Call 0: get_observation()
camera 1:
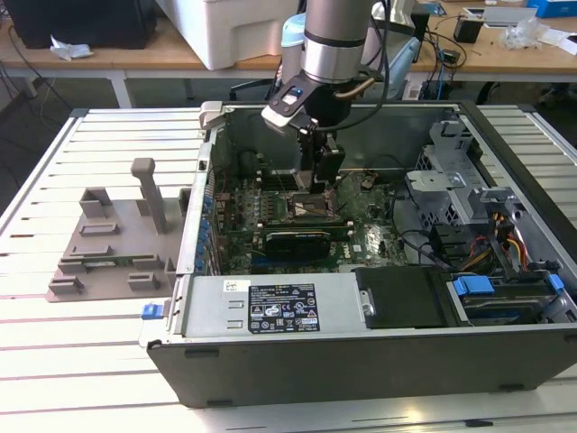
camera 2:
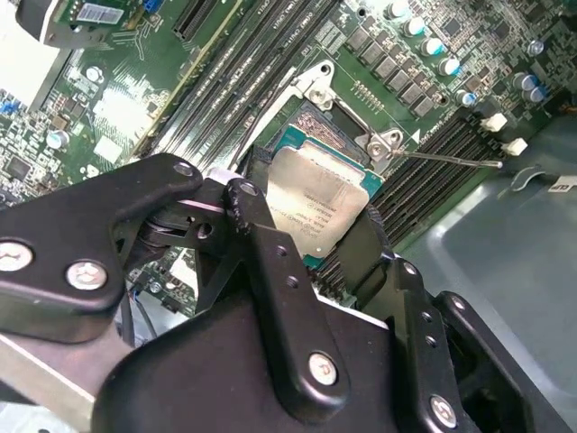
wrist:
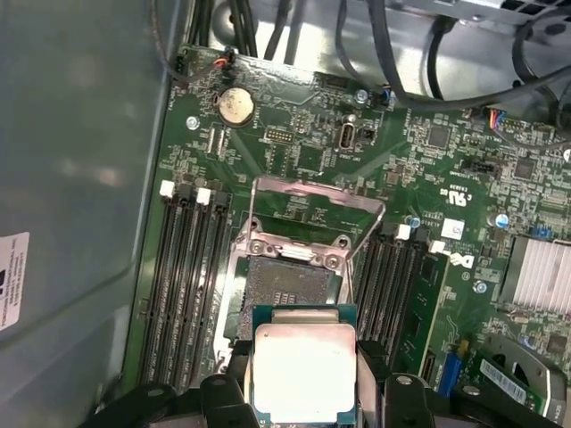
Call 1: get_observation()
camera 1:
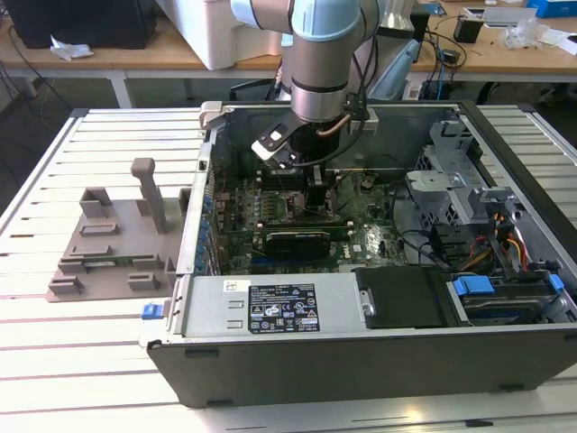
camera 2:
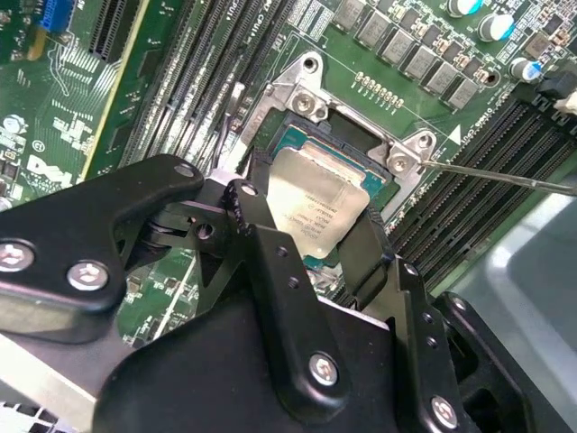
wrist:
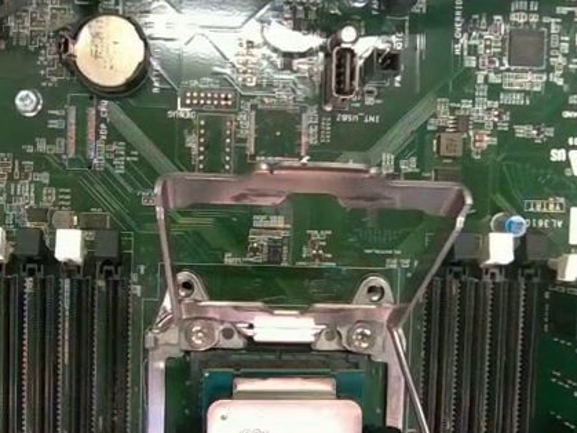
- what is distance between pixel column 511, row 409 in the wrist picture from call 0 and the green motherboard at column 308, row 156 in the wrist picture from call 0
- 15.8 cm
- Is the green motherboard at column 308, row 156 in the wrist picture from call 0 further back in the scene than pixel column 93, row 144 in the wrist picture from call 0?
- yes
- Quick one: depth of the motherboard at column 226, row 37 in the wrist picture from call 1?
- 16.3 cm
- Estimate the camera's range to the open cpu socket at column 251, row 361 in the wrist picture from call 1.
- 15.6 cm
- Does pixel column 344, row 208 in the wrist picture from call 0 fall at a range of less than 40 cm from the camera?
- yes
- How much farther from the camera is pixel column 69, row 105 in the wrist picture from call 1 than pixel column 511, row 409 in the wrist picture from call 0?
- 6.1 cm
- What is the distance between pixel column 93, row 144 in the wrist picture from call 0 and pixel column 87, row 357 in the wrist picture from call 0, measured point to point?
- 11.3 cm
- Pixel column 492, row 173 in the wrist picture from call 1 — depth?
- 17.2 cm
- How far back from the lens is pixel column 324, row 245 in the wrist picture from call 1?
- 16.5 cm
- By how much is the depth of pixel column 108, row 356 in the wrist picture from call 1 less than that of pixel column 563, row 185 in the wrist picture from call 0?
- 6.8 cm
